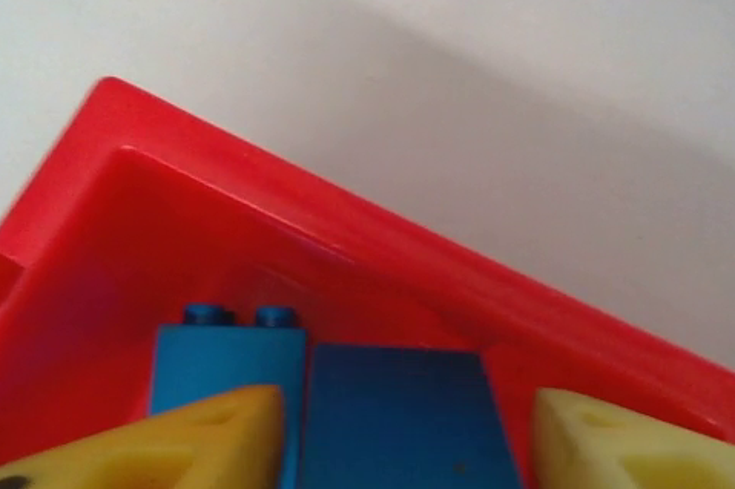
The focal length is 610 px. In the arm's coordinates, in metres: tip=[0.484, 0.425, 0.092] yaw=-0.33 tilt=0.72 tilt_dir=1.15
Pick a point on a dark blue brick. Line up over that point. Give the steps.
Dark blue brick: at (404, 439)
Where the gripper would land: (409, 416)
Gap right in the picture ~ -0.002 m
Gap up in the picture ~ -0.002 m
Picture right, in the arm's axes = (cos(yaw), sin(yaw)) = (cos(-0.33), sin(-0.33)) = (0.946, -0.324)
Picture up, in the arm's axes = (-sin(yaw), cos(yaw)) = (0.324, 0.946)
Move = gap right * picture right + gap up * picture up = -0.002 * (0.946, -0.324) + (-0.002) * (0.324, 0.946) = (-0.003, -0.001) m
Target = tip + move = (0.484, 0.425) + (-0.003, -0.001) = (0.481, 0.424) m
Distance to move = sqrt((-0.003)**2 + (-0.001)**2) = 0.003 m
Already lined up (within 0.02 m)? 0.003 < 0.02, so yes
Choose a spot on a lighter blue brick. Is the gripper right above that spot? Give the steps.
Lighter blue brick: at (227, 362)
Where the gripper would land: (409, 416)
Gap right in the picture ~ -0.035 m
Gap up in the picture ~ 0.007 m
Picture right, in the arm's axes = (cos(yaw), sin(yaw)) = (cos(-0.33), sin(-0.33)) = (0.946, -0.324)
Picture up, in the arm's axes = (-sin(yaw), cos(yaw)) = (0.324, 0.946)
Move = gap right * picture right + gap up * picture up = -0.035 * (0.946, -0.324) + 0.007 * (0.324, 0.946) = (-0.031, 0.018) m
Target = tip + move = (0.484, 0.425) + (-0.031, 0.018) = (0.453, 0.443) m
Distance to move = sqrt((-0.031)**2 + 0.018**2) = 0.036 m
Lined up (within 0.02 m)? 0.036 >= 0.02, so no
